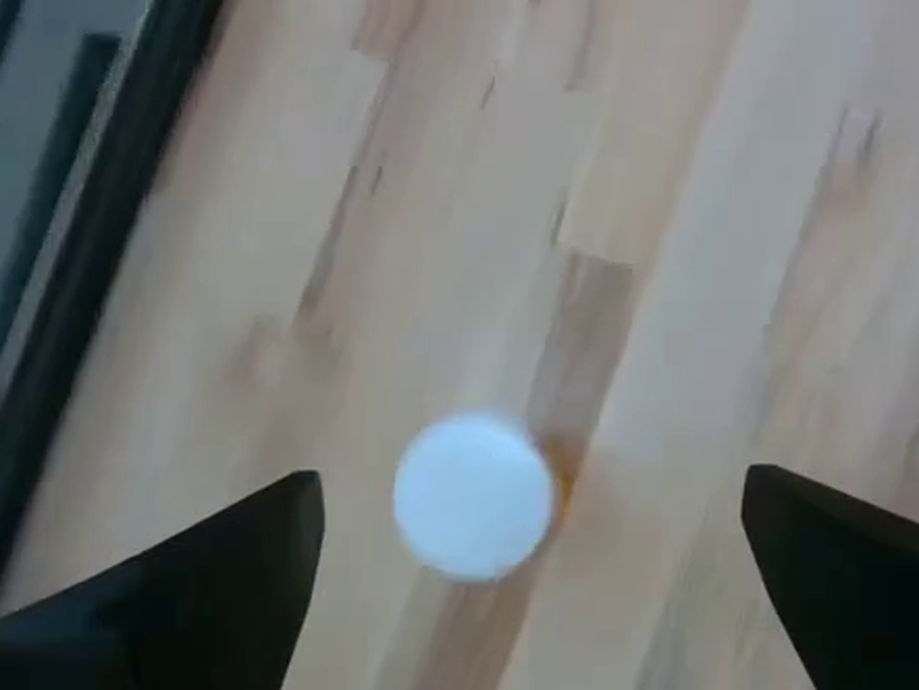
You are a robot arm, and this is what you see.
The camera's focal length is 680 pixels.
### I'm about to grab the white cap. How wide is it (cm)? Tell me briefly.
Probably around 4.5 cm.

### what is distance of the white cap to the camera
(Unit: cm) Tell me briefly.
Somewhere near 18.5 cm.

